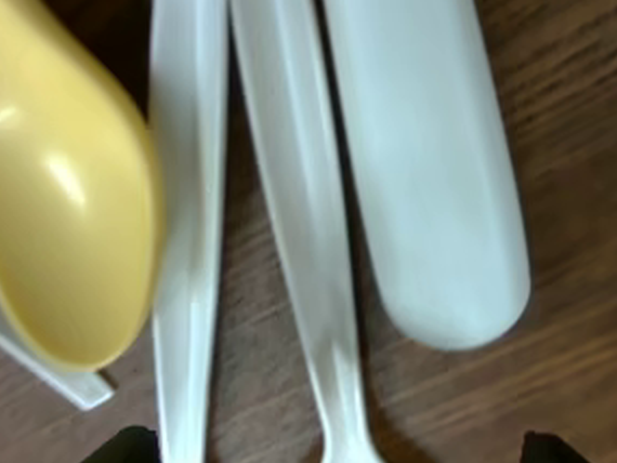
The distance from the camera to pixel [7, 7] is 8.7 centimeters.
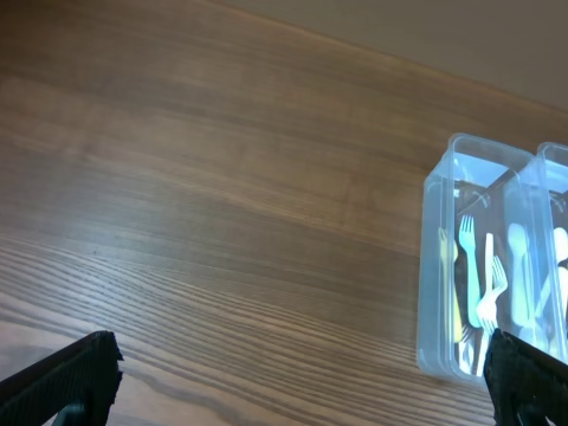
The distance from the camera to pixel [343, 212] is 54.5 centimeters.
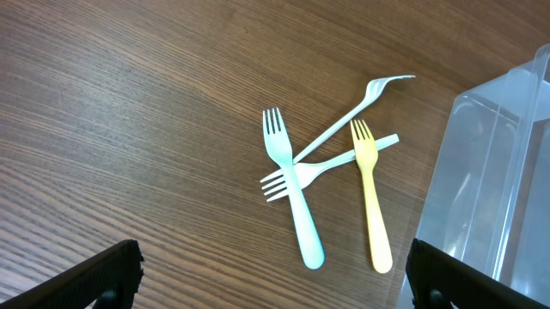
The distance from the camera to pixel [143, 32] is 26.2 centimeters.
